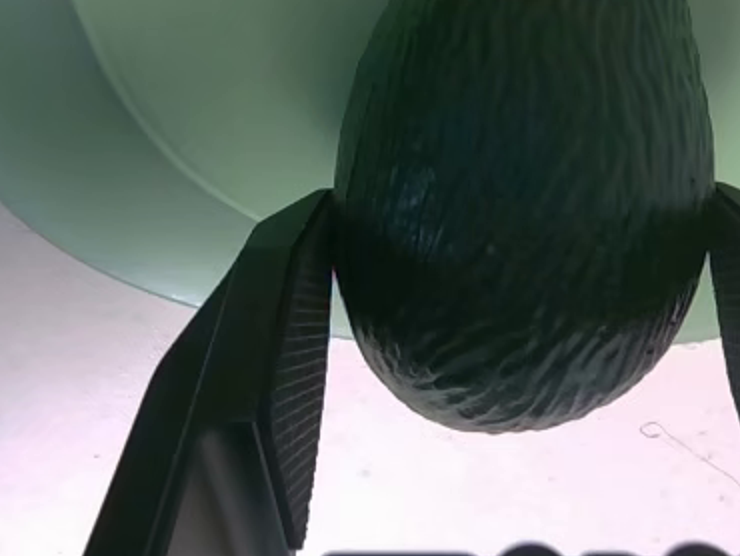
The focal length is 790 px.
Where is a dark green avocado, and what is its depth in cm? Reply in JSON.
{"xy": [523, 175], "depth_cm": 10.0}
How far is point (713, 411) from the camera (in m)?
0.17
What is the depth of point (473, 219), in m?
0.10
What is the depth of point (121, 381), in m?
0.15
